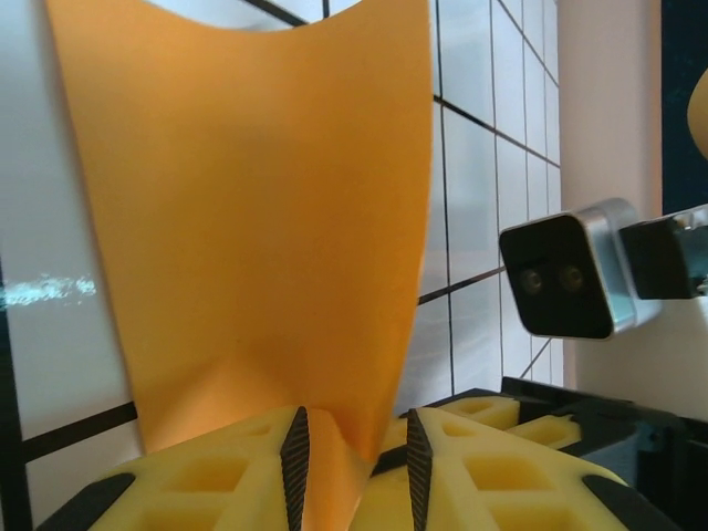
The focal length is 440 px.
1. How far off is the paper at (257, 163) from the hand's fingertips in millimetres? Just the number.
72
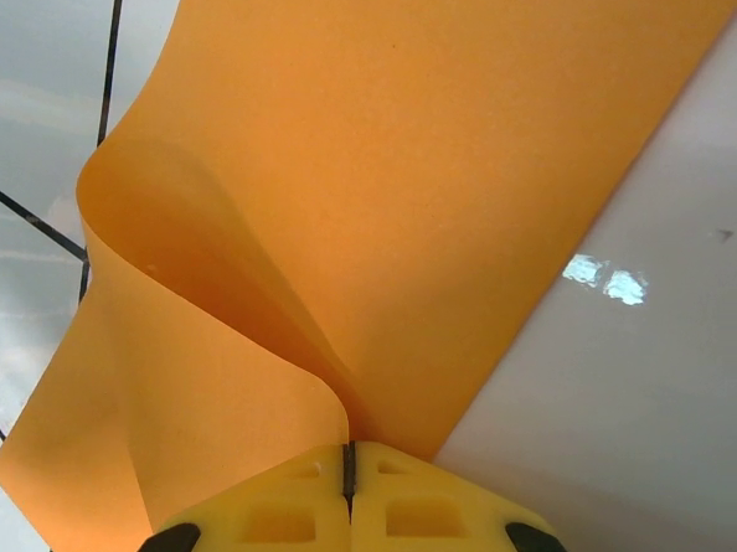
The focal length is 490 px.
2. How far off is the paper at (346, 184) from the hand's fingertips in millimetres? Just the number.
54
